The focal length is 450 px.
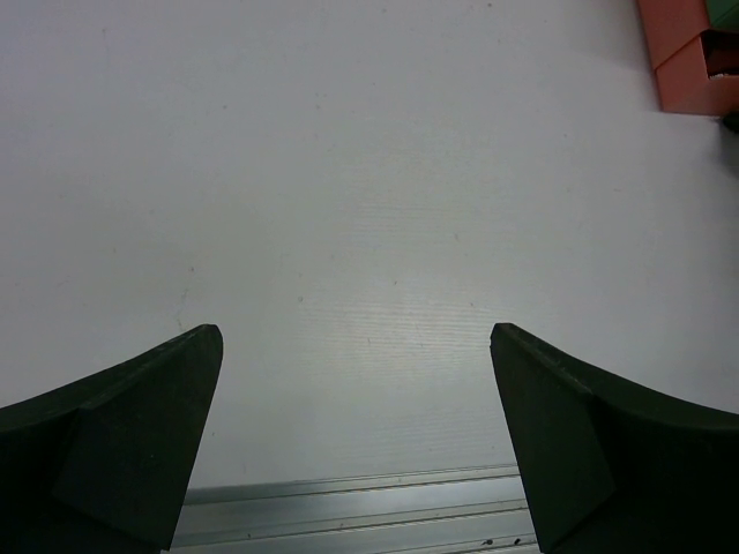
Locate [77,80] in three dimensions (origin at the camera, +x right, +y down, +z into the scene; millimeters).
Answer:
(-234, -162, 355)

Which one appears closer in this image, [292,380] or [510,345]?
[510,345]

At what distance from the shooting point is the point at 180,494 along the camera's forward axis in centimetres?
11.8

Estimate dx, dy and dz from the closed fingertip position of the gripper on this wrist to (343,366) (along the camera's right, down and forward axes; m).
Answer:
(-0.017, 0.050, 0.209)

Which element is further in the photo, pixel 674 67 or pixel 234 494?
pixel 674 67

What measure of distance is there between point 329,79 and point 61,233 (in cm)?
25.6

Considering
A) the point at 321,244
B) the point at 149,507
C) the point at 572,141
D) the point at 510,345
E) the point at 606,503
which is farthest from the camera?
the point at 572,141

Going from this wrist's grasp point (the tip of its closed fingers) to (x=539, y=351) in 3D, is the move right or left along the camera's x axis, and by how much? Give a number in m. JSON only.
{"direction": "right", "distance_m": 0.048}

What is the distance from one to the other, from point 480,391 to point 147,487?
0.321 meters

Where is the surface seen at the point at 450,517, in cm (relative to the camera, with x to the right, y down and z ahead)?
(6.1, 18.3, 34.9)

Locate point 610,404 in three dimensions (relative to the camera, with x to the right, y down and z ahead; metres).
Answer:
(0.042, 0.021, 0.079)

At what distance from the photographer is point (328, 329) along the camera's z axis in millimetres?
362

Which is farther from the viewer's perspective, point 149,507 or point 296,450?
point 296,450

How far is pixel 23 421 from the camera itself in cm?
7.1

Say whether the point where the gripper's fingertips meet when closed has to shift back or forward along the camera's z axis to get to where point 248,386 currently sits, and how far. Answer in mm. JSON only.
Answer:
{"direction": "forward", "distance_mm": 189}

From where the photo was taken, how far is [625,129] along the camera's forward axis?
492 millimetres

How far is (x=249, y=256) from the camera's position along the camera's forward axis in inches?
14.13

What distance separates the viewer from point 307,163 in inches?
15.29

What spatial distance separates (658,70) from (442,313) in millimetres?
389

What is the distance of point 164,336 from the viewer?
1.084ft

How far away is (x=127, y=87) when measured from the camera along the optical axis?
363 millimetres

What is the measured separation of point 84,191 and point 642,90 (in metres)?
0.575

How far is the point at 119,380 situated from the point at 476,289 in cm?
34.2

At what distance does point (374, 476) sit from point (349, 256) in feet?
0.574

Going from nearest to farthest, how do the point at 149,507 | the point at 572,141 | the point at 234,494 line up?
1. the point at 149,507
2. the point at 234,494
3. the point at 572,141

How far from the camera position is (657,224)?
1.560 ft

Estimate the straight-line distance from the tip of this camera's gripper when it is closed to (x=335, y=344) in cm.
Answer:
21.5
